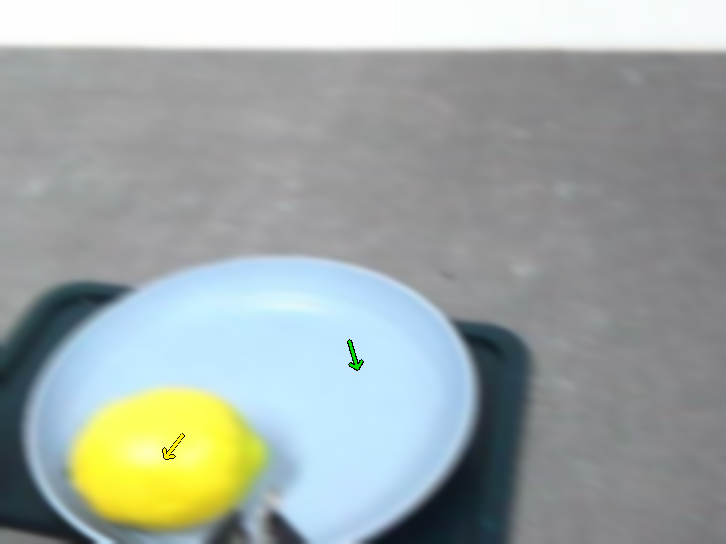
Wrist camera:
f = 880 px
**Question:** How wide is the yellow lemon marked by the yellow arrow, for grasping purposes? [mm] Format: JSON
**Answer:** {"result_mm": 78}

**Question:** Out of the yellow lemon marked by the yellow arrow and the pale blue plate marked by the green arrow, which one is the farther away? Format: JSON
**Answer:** {"result": "pale blue plate"}

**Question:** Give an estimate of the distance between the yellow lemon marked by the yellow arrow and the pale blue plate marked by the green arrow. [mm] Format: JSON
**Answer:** {"result_mm": 123}

